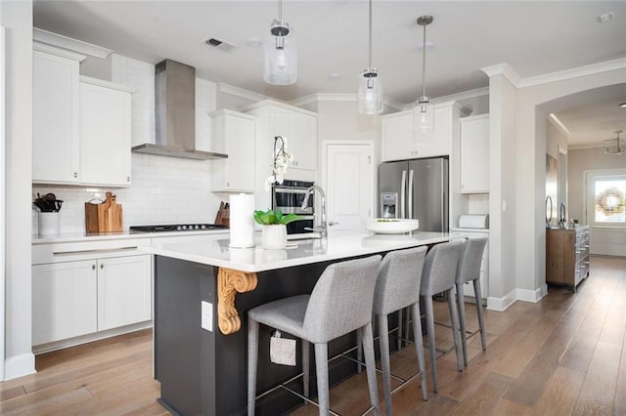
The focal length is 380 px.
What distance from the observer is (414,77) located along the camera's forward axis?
4.63 m

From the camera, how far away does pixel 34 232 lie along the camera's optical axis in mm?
3264

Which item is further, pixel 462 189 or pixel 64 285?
pixel 462 189

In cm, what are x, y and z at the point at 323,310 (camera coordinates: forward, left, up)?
(161, -4, -44)

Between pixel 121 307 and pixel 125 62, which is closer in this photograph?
pixel 121 307

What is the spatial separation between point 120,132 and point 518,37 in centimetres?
387

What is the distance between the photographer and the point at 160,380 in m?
2.26

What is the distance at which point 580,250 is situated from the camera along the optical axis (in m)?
5.72

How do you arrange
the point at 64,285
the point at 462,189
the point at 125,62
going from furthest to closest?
the point at 462,189
the point at 125,62
the point at 64,285

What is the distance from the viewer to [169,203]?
4367 mm

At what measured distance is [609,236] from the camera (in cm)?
889

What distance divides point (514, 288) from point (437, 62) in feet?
9.46

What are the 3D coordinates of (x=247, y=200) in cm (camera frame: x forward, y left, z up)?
(209, 36, 4)

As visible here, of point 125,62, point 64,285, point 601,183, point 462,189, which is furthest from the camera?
point 601,183

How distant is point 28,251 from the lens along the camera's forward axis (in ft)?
8.63

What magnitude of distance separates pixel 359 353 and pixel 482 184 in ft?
9.86

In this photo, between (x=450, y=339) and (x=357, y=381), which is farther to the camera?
(x=450, y=339)

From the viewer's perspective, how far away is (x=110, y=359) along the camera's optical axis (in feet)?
9.45

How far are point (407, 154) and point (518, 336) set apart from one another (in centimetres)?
260

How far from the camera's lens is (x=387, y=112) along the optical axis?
18.5 feet

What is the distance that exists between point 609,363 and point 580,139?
7.14 meters

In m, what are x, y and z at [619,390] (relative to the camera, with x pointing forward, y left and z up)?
(2.40, -1.94, -1.16)

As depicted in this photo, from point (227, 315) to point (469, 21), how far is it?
3.09 metres
